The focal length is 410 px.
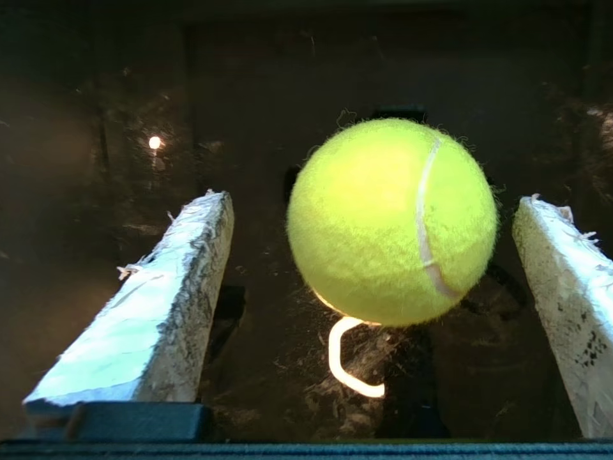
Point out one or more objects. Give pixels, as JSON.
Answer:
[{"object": "tennis ball", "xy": [392, 221]}]

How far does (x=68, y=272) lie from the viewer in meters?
0.205

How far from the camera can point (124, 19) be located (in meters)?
0.184

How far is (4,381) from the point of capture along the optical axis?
21.1cm

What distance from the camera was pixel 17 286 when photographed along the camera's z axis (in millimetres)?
207

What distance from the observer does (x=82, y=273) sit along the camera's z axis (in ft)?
0.670
